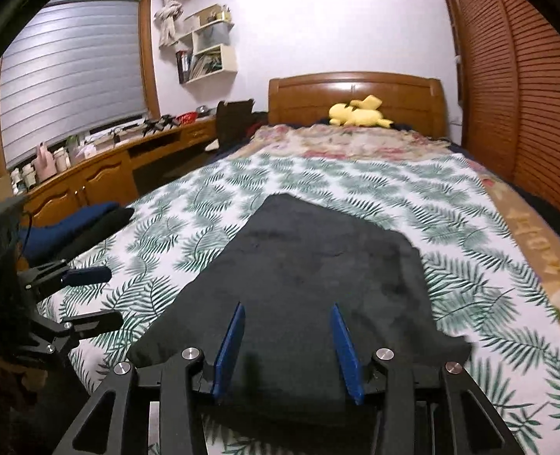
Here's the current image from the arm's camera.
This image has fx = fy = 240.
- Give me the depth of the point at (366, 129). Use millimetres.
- The depth is 1341 millimetres.
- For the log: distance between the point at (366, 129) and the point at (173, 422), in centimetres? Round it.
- About 155 centimetres, straight-line.
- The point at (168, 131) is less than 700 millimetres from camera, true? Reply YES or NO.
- NO
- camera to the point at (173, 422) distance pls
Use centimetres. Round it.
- The camera is 5 centimetres from the point at (173, 422).
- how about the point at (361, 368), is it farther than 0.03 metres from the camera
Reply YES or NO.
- YES
